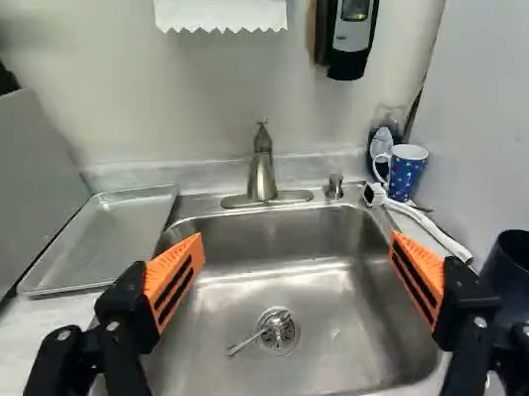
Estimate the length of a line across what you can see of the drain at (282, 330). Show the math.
Real size ≈ 8.1 cm
Edges: (266, 330), (299, 330)
Size in the image = 299 − 266 = 33 px
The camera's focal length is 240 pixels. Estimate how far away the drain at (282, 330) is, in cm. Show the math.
Depth = focal length × real size / size in the image = 240 × 8.1 / 33 = 58.9 cm
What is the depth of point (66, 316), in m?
0.404
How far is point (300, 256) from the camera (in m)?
0.707
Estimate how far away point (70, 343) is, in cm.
9.6
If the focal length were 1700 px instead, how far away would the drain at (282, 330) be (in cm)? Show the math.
Depth = focal length × real size / size in the image = 1700 × 8.1 / 33 = 417.3 cm
